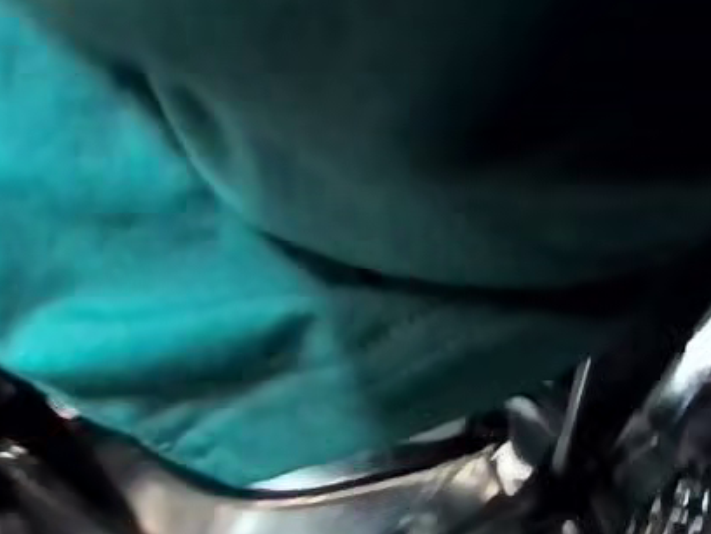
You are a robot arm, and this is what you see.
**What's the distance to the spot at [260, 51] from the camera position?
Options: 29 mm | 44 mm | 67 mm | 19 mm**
67 mm

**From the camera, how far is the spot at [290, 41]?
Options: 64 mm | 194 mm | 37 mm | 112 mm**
64 mm

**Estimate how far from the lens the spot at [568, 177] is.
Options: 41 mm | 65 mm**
65 mm

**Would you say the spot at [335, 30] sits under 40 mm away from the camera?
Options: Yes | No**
No

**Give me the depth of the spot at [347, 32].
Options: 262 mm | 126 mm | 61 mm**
61 mm

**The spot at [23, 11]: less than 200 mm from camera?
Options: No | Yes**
Yes

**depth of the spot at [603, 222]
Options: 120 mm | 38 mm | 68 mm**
68 mm

